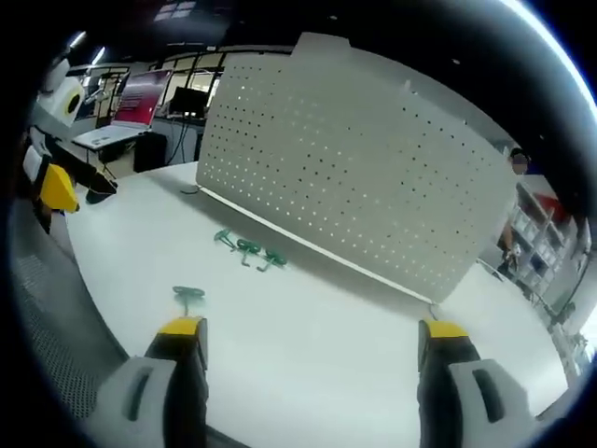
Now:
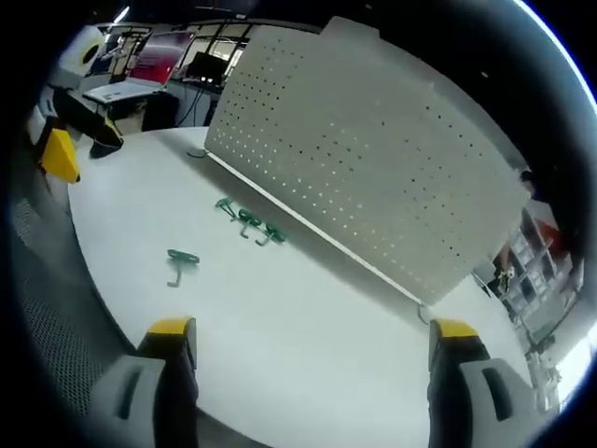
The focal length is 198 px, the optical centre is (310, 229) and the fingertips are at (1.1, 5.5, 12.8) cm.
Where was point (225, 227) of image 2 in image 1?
[226, 258]
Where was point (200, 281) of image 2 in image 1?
[207, 312]
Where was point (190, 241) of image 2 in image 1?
[193, 275]
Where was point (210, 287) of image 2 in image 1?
[218, 317]
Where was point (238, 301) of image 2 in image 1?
[246, 327]
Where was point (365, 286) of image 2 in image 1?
[372, 295]
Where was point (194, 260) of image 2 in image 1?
[199, 294]
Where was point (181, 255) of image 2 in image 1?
[186, 290]
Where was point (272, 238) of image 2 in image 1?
[273, 262]
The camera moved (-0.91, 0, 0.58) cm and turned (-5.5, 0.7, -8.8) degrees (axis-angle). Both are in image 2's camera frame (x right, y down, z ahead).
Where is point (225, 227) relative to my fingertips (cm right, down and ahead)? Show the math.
Same point in image 1: (226, 258)
Lens distortion: small
Without the rotation = (226, 258) rotated by (5.5, -0.7, 8.8) degrees = (222, 226)
Parallax in x = 222 - 225 = -3 px, too small to triangulate
Depth ~ 30.0 cm
Right of the camera ~ -13.8 cm
Down from the camera ~ -0.3 cm
From the fingertips = (right, down, depth) - fingertips = (-13.8, -0.3, 30.0) - (1.1, 5.5, 12.8) = (-14.9, -5.8, 17.2) cm
Between the fingers? no
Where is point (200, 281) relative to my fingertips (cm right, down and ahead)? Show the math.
Same point in image 1: (207, 312)
Lens distortion: too large to triangulate
Depth ~ 20.9 cm
Right of the camera ~ -13.5 cm
Down from the camera ~ 6.4 cm
From the fingertips = (right, down, depth) - fingertips = (-13.5, 6.4, 20.9) - (1.1, 5.5, 12.8) = (-14.6, 0.9, 8.1) cm
Between the fingers? no
